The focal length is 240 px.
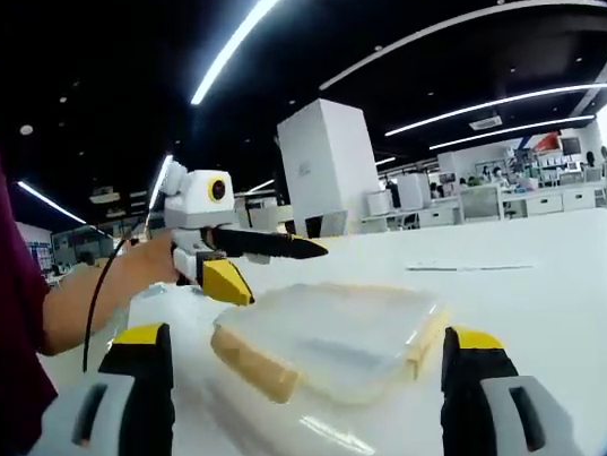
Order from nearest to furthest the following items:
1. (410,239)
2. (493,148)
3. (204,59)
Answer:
1. (410,239)
2. (204,59)
3. (493,148)

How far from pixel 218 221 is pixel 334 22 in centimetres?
274.3

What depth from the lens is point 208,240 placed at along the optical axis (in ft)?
0.902

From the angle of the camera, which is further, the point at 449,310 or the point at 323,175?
the point at 323,175

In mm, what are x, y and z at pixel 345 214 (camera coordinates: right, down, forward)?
(348, -113, 1968)

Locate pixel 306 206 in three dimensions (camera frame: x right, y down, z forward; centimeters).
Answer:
(5.4, -33.5, 372.4)

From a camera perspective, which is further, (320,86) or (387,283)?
(320,86)

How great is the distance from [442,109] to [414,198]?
3.051m

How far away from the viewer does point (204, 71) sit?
228.4cm

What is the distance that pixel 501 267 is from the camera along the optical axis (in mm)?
347

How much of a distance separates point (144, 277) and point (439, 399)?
346 millimetres

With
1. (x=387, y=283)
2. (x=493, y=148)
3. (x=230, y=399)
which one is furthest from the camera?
(x=493, y=148)

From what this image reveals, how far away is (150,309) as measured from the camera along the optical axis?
1.818ft

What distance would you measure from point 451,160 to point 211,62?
6.110 metres

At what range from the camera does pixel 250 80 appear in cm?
273.9

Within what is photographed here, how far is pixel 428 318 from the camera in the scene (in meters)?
0.148

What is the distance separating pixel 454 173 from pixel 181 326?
6752 mm

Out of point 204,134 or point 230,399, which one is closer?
point 230,399

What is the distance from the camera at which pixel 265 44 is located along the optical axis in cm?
209.8

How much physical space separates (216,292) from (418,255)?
23.53 inches

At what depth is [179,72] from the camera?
2.141 metres

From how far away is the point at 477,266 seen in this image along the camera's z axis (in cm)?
39.8

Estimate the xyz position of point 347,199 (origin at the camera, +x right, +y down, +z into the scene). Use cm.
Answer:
(61.0, -39.1, 325.7)
